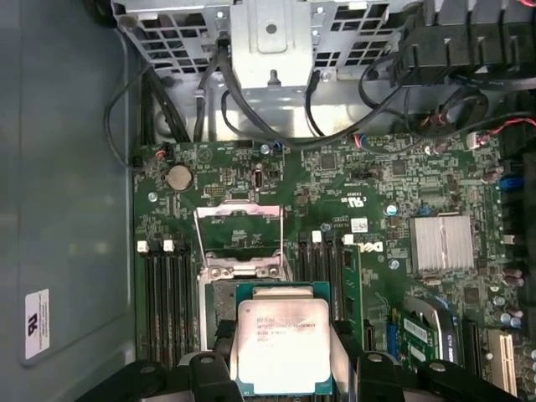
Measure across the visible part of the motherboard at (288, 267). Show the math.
Physical size ~ 30.6 cm
Edge pixels: (136, 268), (516, 266)
Size in the image = sqrt((516 - 136)**2 + (268 - 266)**2) = 380 px
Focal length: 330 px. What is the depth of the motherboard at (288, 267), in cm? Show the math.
Distance = focal length * physical size / size in the image = 330 * 30.6 / 380 = 26.6 cm
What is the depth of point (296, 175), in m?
0.274
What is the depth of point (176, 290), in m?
0.265
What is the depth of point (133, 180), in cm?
27.6
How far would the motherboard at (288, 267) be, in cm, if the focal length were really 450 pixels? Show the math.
Distance = focal length * physical size / size in the image = 450 * 30.6 / 380 = 36.2 cm
